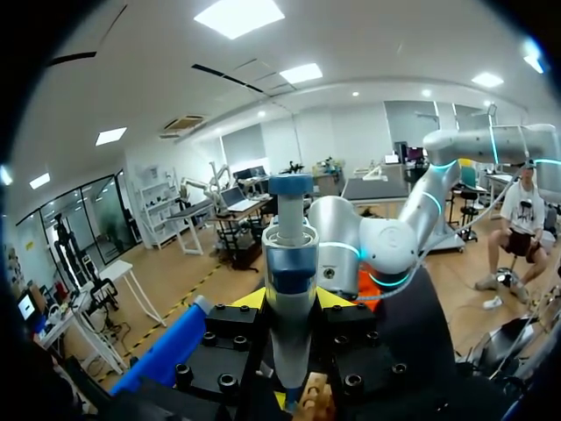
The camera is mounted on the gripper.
Quick one: depth of pixel x=203, y=121?
Options: 368 cm | 212 cm | 122 cm
Answer:
368 cm
Quick one: depth of pixel x=196, y=258?
Options: 590 cm | 1226 cm | 284 cm
Answer:
284 cm
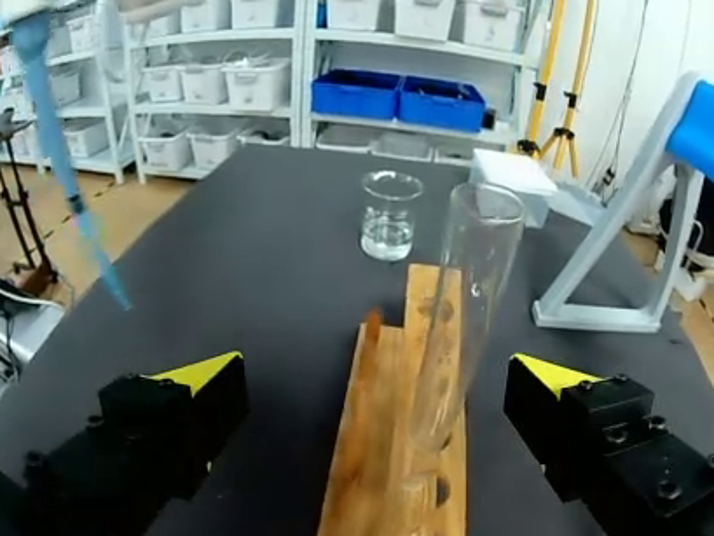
Quick one: depth of pixel x=461, y=105?
Options: 88 cm | 153 cm
Answer:
153 cm
Quick one: depth of pixel x=459, y=285?
Options: 17 cm | 11 cm | 28 cm
Answer:
11 cm
